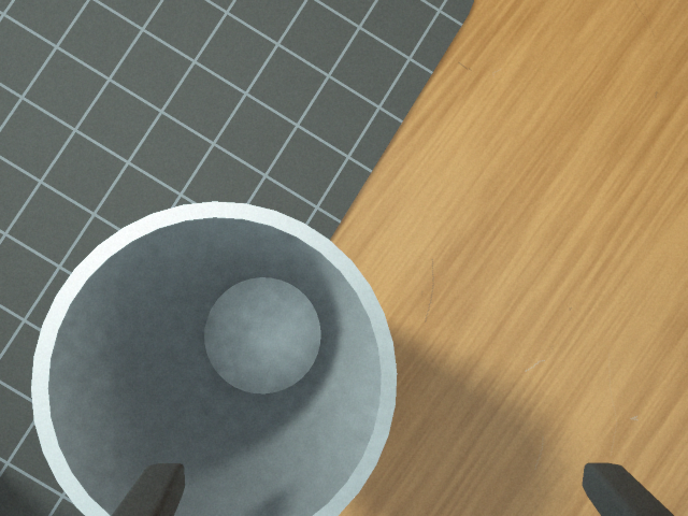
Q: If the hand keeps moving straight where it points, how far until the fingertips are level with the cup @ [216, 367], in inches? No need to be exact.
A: 4 inches
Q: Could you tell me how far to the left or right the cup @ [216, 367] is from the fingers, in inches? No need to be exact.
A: left by 2 inches
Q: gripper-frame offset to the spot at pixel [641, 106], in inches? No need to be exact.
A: right by 4 inches, up by 3 inches, forward by 5 inches
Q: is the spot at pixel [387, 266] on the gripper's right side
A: yep
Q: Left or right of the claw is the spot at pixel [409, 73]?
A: right
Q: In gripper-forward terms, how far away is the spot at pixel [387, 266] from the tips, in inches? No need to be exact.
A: 4 inches
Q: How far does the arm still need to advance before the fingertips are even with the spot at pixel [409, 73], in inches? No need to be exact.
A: 5 inches
